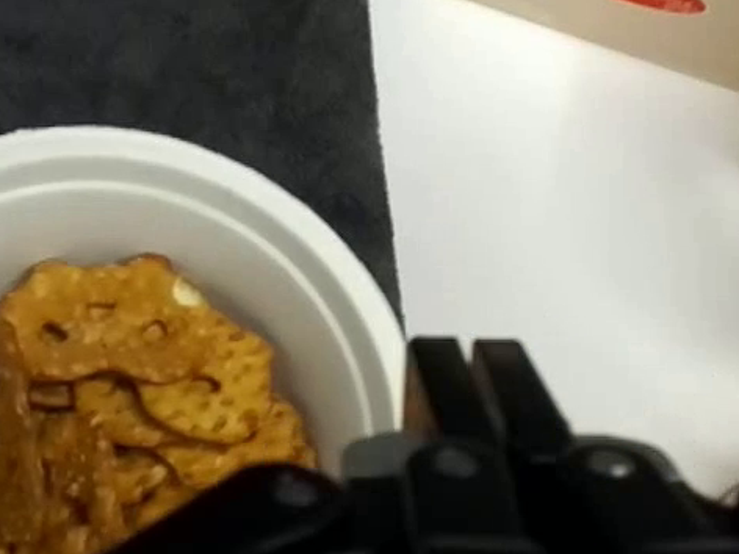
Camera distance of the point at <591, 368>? approx. 38.0 cm
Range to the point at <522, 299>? approx. 38.3 cm
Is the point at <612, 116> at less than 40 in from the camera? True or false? true
